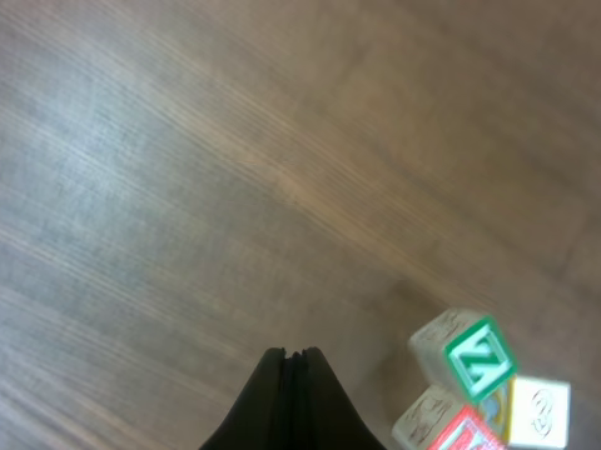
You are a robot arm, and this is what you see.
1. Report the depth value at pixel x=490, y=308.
21.8 centimetres
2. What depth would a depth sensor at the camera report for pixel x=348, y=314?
20.0 centimetres
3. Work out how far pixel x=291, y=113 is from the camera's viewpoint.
20.8 centimetres
